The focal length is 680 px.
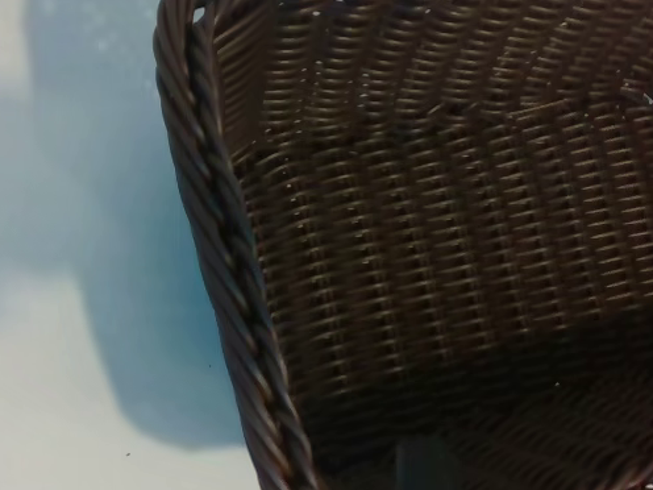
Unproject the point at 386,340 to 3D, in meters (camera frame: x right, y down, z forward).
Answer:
(0.017, 0.027, 0.194)

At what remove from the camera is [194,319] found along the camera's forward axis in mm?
188

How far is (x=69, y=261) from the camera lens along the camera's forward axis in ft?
0.588

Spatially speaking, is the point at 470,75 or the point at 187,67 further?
the point at 470,75

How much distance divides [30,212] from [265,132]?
0.214 feet

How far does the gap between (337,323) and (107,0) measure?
113 mm

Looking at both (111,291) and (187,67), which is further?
(111,291)

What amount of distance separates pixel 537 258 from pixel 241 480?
0.111 m

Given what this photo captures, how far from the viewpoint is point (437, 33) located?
0.174m

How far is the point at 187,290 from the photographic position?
7.44 inches

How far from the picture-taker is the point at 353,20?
15.8cm

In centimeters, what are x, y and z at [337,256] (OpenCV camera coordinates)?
(0.3, 0.3, 19.3)

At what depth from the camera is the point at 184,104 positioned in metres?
0.130

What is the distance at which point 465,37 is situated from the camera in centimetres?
18.1

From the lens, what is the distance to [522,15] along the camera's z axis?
180mm

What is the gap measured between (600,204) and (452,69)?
0.074m

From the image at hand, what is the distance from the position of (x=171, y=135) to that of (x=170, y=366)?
0.076m

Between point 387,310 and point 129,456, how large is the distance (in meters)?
0.080

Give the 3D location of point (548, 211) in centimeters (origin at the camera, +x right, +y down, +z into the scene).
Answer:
(7.0, -1.1, 21.8)

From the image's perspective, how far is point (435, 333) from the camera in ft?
0.655
